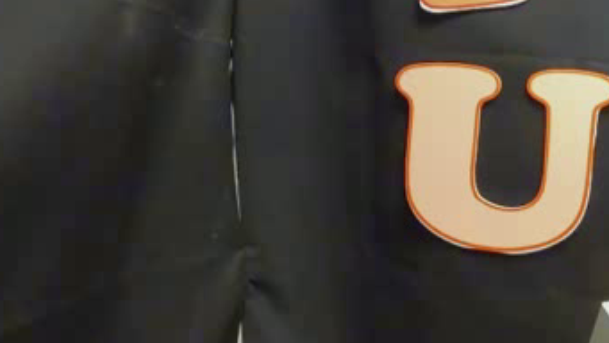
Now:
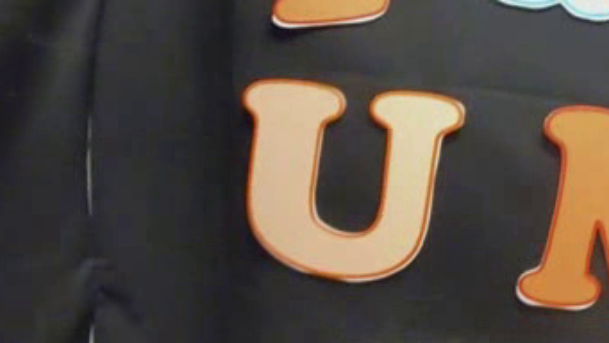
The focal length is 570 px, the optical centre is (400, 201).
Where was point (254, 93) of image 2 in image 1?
[407, 76]
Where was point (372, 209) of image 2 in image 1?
[534, 183]
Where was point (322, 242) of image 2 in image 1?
[484, 217]
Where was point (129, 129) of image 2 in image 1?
[274, 118]
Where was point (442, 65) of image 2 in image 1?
[586, 44]
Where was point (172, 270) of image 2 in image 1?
[326, 256]
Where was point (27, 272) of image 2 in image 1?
[185, 264]
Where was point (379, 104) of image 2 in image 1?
[535, 82]
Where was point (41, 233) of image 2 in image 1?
[196, 224]
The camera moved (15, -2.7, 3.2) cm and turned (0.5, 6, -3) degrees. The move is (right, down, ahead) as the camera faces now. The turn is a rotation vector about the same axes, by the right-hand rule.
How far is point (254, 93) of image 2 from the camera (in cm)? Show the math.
Same point in image 1: (407, 76)
Lens distortion: too large to triangulate
Estimated depth ≈ 83.3 cm
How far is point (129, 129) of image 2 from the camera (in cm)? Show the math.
Same point in image 1: (274, 118)
Lens distortion: too large to triangulate
Estimated depth ≈ 85.5 cm
